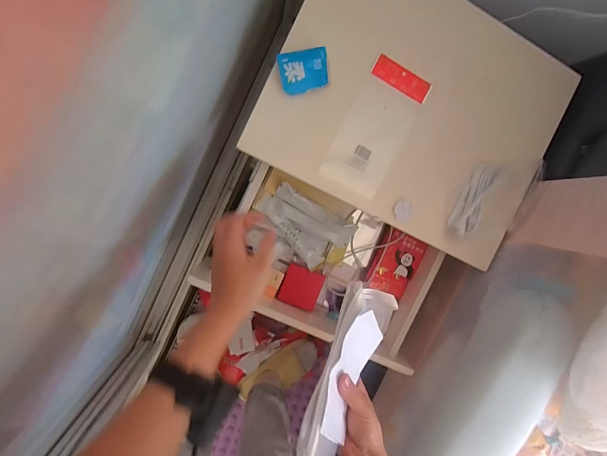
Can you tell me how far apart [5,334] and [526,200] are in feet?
2.197

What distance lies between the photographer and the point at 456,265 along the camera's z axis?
0.661m

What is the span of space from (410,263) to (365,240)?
101 millimetres

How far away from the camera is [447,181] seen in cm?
54.2

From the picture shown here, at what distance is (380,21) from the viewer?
56.5 centimetres

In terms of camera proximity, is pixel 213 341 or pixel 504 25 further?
pixel 504 25

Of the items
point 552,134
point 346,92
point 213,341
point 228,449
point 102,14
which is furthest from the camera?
point 228,449

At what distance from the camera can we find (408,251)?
25.84 inches

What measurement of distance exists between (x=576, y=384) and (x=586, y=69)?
50.1cm

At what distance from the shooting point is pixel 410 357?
0.651 m

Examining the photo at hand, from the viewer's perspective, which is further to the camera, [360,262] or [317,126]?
[360,262]

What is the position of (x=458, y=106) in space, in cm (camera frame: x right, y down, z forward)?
(27.3, -21.5, 58.4)

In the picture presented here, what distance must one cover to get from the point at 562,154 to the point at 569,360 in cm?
34.2

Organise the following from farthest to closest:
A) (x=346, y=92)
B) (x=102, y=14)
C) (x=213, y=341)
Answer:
(x=346, y=92), (x=213, y=341), (x=102, y=14)

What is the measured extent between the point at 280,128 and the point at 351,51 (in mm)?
159

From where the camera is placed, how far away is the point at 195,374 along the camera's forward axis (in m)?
0.318

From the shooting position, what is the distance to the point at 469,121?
0.580m

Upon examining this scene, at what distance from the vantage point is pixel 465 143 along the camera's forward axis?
581 mm

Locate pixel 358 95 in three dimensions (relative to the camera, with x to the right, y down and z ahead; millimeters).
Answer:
(85, -203, 507)

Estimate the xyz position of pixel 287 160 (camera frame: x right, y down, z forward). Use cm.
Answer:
(-2.5, -10.5, 51.2)

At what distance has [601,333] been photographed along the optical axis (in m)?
0.402

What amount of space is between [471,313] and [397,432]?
0.269m

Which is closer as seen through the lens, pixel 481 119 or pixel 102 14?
pixel 102 14
